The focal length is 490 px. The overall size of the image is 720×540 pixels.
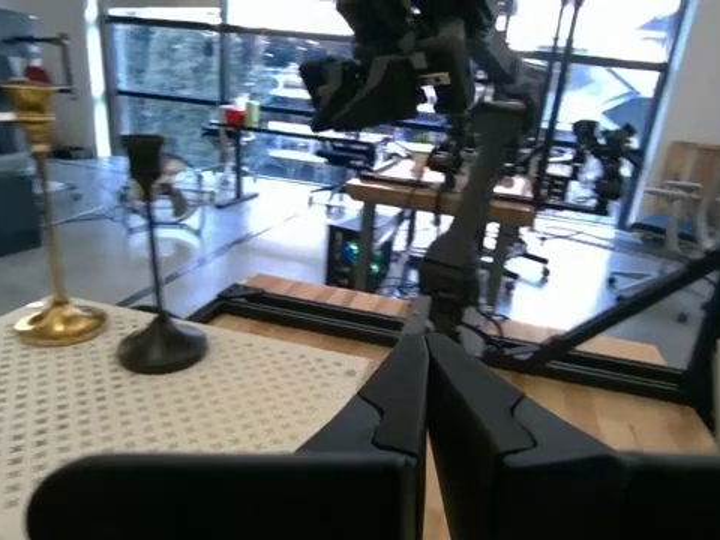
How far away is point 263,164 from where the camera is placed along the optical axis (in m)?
5.289

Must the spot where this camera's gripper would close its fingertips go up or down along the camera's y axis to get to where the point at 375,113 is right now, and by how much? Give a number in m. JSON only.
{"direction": "up", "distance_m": 0.160}

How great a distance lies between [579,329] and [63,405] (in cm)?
63.6

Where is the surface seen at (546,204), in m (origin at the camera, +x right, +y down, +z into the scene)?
(0.845, -0.294, 2.155)

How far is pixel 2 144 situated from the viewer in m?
3.865

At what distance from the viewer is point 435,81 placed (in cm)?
42.1

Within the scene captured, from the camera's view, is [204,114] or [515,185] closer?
[515,185]

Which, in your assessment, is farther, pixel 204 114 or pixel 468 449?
pixel 204 114

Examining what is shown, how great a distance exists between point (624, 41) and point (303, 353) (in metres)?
4.331

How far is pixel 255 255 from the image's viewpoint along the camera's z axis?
3743 millimetres

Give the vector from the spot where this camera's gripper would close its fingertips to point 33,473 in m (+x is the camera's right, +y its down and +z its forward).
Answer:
(-0.203, 0.097, 0.176)

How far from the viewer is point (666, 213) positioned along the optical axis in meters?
3.308

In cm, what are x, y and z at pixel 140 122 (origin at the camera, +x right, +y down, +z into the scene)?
(-227.8, -153.6, 515.0)

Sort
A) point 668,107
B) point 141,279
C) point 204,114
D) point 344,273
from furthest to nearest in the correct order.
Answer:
point 204,114
point 668,107
point 141,279
point 344,273

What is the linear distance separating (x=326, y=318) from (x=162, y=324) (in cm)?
43.4

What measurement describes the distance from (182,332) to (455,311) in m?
0.434

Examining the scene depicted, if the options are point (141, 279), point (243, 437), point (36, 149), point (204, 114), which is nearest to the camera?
point (243, 437)

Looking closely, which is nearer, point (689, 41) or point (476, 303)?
point (476, 303)

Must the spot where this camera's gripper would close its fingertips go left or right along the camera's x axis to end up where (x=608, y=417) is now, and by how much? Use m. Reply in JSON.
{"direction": "right", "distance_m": 0.319}

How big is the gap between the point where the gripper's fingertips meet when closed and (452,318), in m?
0.642

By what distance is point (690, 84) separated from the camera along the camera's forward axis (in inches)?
142.97

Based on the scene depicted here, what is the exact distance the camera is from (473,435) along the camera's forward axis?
0.067 m

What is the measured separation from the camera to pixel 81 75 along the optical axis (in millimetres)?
5012

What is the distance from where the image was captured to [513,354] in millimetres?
726

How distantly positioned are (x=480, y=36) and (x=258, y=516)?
60.5 centimetres

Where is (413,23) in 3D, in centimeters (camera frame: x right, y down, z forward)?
(5.3, -24.3, 47.7)

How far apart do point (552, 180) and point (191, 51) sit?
4.021 meters
